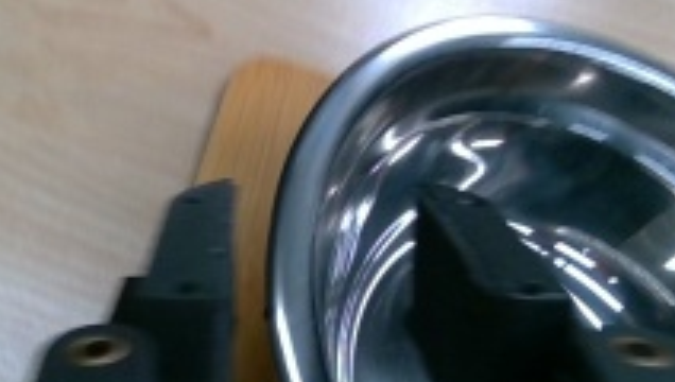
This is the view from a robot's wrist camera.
I'm trying to figure out if pixel column 399, row 342 or the coaster at column 253, row 119 is closer to the camera. Which? Use a full sentence.
Answer: From the camera's viewpoint, the closer of pixel column 399, row 342 and the coaster at column 253, row 119 is pixel column 399, row 342.
How long would a straight line from the coaster at column 253, row 119 to pixel column 444, row 281 be? Use a full sentence.
Answer: Measured in 3D, the distance from the coaster at column 253, row 119 to pixel column 444, row 281 is 9.4 centimetres.
Relative to the camera, is pixel column 568, row 71 farther off than pixel column 444, row 281?
Answer: yes
Distance from pixel column 393, row 256 to pixel column 399, row 342? Use a full sentence.
Answer: A string stretched from pixel column 399, row 342 to pixel column 393, row 256 would measure 1.9 centimetres.
Is pixel column 122, row 221 at less than 30 centimetres from the camera?
Answer: yes
For this image, determine the depth of pixel column 157, row 106. Use a full sentence.
Answer: Looking through the camera, pixel column 157, row 106 is about 17.0 centimetres away.
Depth estimate for pixel column 116, row 4, please. Use a full sentence.
Answer: The estimated depth of pixel column 116, row 4 from the camera is 18.3 centimetres.
